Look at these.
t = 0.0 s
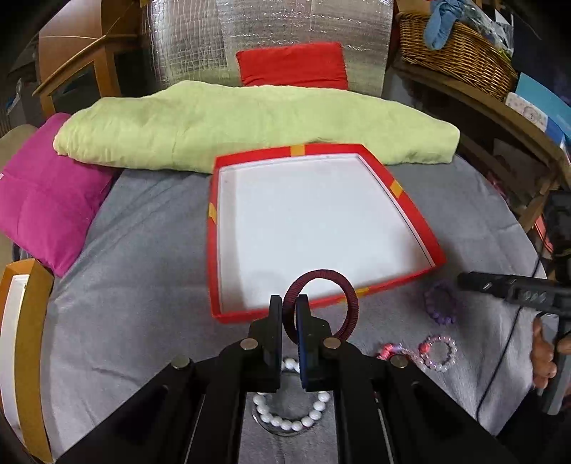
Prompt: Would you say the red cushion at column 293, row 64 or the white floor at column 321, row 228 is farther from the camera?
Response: the red cushion

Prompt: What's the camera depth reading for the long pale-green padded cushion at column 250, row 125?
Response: 12.6 inches

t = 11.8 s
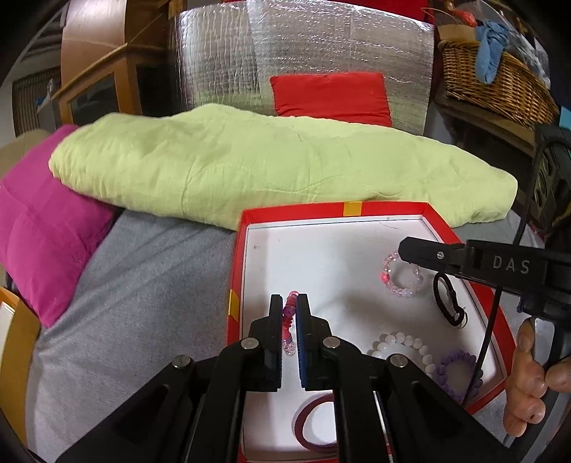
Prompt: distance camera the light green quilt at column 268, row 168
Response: 9.7 inches

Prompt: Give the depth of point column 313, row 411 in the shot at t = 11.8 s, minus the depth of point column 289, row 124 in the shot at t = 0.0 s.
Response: -8.3 inches

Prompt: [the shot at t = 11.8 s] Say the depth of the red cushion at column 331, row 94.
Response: 23.4 inches

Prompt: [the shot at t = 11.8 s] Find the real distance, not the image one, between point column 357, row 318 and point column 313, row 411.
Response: 3.6 inches

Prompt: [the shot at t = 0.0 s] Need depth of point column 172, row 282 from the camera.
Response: 9.1 inches

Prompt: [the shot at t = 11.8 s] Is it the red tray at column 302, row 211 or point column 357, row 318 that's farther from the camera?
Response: the red tray at column 302, row 211

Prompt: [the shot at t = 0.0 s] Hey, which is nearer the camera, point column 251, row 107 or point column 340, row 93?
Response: point column 251, row 107

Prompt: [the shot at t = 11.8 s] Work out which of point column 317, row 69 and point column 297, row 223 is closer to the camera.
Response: point column 297, row 223

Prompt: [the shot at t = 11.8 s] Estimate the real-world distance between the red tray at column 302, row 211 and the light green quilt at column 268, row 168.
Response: 2.7 inches

